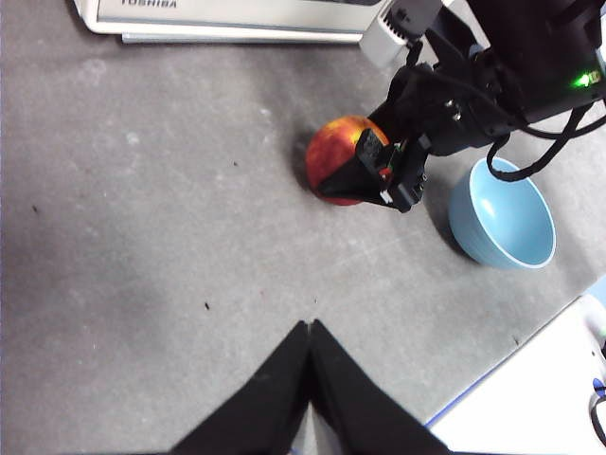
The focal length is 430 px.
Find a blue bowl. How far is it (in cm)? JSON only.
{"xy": [502, 213], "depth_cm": 49.5}
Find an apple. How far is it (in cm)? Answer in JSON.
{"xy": [336, 151], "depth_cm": 35.5}
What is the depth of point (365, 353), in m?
0.354
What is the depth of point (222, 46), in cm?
40.9
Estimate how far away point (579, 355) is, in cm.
48.9
